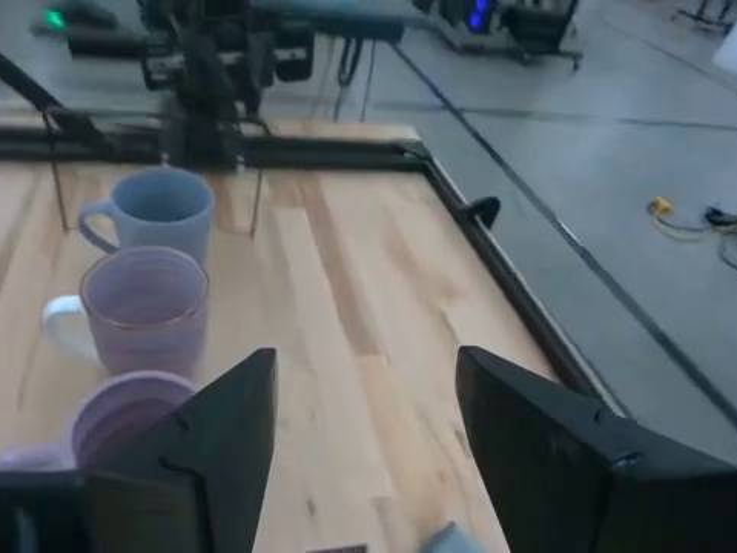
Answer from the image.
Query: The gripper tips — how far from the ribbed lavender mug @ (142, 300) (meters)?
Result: 0.302m
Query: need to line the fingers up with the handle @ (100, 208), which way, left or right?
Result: left
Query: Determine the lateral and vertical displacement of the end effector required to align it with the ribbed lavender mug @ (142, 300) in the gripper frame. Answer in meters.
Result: 0.144m to the left, 0.091m down
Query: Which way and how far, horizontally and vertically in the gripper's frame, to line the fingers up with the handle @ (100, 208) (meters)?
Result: 0.200m to the left, 0.038m down
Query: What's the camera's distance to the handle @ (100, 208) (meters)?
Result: 0.430m
